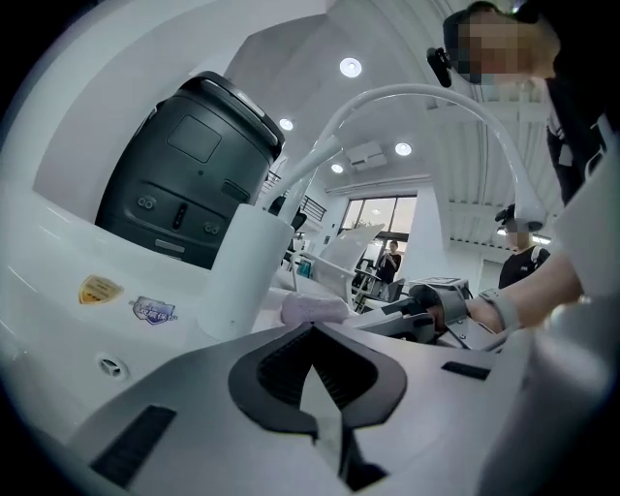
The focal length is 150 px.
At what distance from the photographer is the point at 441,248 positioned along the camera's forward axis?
3440 mm

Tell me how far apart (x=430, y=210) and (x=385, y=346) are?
554.7cm

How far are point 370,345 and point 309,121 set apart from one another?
5.924m

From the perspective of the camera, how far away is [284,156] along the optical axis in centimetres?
565.7

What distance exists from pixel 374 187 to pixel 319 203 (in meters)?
2.676

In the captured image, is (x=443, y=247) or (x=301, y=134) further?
(x=301, y=134)

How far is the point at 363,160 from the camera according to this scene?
467.5 centimetres

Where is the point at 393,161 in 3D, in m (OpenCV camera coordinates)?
(2.965, -3.144, 4.370)

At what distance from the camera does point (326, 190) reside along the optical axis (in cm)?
691.4

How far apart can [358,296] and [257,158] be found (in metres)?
2.339

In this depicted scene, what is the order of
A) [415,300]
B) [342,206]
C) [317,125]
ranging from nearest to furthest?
1. [415,300]
2. [317,125]
3. [342,206]

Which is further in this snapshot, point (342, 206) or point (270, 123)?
point (342, 206)

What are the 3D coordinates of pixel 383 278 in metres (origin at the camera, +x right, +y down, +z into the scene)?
(1.390, 0.575, 2.623)

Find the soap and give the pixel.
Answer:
[315,308]

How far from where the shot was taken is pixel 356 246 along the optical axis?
767 mm

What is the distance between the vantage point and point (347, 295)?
0.660 m

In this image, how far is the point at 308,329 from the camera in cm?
9.5

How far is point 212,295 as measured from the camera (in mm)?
99
